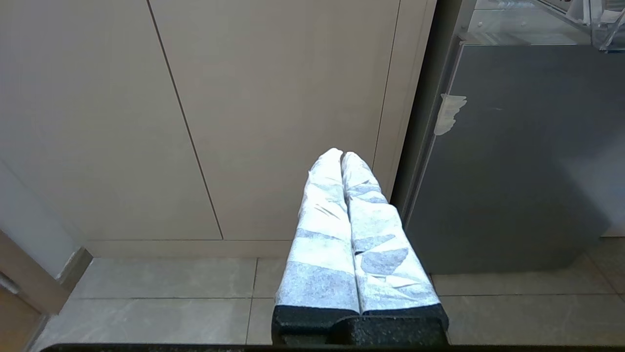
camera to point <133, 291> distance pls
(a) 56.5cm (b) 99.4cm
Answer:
(b)
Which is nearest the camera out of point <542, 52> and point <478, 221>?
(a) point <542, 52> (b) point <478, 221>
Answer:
(a)
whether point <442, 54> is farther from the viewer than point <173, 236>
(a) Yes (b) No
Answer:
(b)
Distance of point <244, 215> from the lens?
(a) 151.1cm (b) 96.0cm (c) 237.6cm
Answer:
(b)
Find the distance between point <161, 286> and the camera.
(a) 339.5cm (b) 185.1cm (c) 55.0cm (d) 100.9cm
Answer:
(d)
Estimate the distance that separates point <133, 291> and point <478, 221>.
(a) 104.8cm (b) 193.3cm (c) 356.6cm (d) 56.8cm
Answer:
(a)
